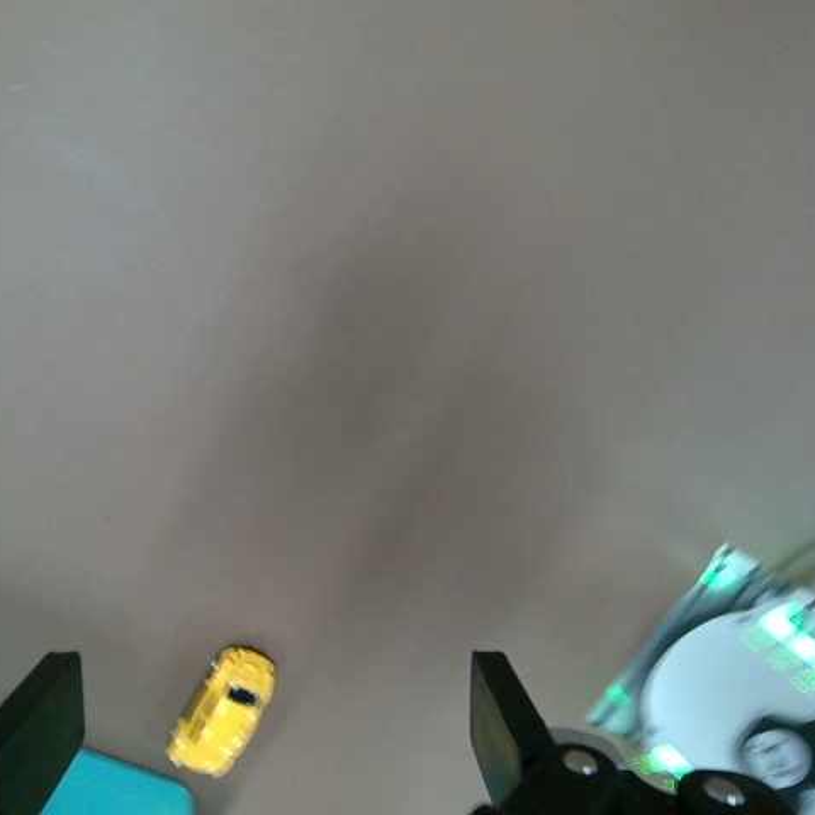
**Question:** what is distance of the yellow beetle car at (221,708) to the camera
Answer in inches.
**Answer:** Close to 15.8 inches.

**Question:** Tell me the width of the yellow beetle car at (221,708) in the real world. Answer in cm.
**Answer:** That'd be about 4.3 centimeters.

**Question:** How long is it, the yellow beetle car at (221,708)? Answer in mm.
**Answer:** It's 89 millimeters long.

